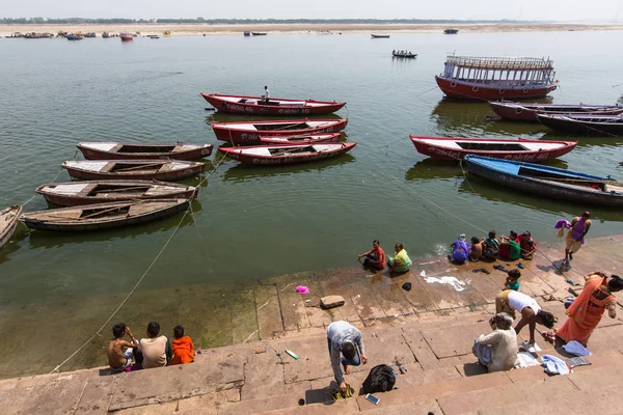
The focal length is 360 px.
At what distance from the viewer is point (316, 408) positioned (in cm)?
612

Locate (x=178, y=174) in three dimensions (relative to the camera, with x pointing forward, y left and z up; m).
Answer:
(21.38, 7.82, 1.92)

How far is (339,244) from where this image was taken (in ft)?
52.4

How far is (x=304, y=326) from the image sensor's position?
10.6m

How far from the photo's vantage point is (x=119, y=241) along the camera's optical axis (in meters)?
16.4

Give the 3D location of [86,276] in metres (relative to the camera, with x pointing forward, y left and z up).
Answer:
(14.14, 8.71, -2.68)

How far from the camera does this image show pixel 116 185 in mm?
19125

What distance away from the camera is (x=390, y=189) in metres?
21.5

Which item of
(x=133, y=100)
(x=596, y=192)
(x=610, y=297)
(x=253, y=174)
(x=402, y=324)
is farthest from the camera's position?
(x=133, y=100)

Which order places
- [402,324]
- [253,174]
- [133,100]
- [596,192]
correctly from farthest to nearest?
[133,100], [253,174], [596,192], [402,324]

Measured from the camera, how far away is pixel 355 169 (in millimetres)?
24297

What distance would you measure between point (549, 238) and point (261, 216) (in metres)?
13.5

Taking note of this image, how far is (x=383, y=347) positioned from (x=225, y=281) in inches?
271

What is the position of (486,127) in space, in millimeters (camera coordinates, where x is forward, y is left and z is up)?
(35406, -16980, 7810)

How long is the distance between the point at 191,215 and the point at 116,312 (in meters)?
7.13

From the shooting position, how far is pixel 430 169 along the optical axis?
961 inches

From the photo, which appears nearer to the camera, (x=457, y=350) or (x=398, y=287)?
(x=457, y=350)

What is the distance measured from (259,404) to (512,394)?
4.44m

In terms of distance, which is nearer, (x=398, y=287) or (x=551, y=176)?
(x=398, y=287)

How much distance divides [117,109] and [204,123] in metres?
11.1

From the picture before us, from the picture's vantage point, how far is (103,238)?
648 inches

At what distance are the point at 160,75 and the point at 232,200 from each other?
4960 centimetres

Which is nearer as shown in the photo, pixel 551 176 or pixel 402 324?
pixel 402 324
